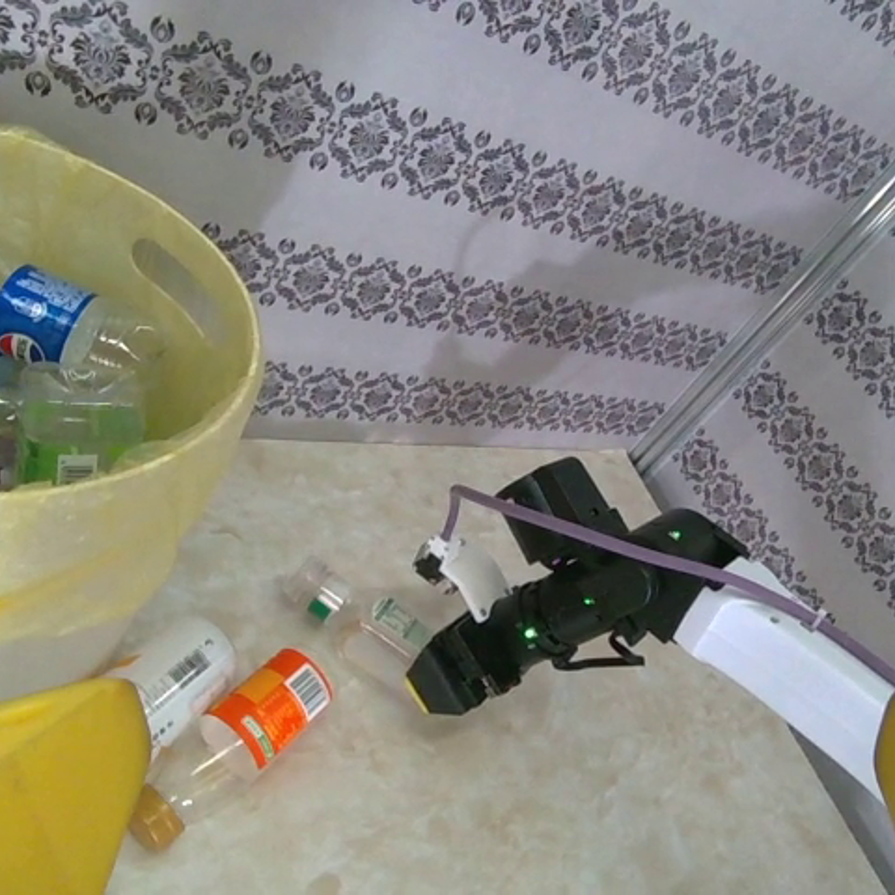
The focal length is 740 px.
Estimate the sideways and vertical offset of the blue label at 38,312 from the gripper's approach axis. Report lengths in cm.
left: 27.1; down: 3.8

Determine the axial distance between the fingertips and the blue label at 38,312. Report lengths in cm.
33.8

